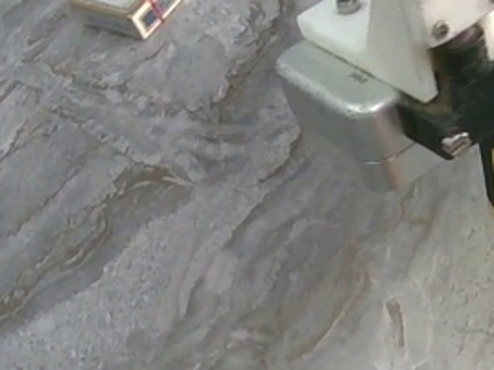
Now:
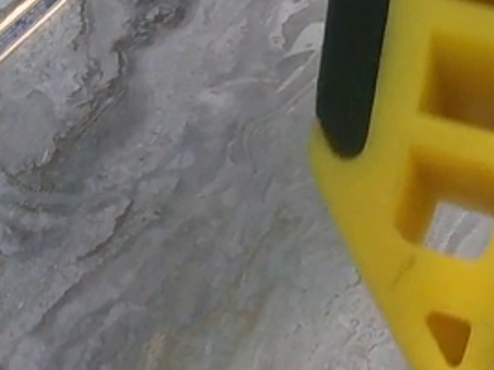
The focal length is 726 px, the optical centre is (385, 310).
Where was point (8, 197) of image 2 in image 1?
[191, 131]
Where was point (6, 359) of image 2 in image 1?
[204, 272]
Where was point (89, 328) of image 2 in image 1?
[276, 241]
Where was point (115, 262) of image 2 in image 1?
[293, 182]
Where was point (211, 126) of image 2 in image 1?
hidden
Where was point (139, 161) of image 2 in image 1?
hidden
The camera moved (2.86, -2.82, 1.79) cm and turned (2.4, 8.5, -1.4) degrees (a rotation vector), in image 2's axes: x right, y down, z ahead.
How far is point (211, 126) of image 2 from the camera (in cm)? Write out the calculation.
Match in image 1: hidden, so can't triangulate
Estimated depth ~ 38.0 cm
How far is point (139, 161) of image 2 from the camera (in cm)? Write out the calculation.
Match in image 1: hidden, so can't triangulate
Estimated depth ~ 37.1 cm
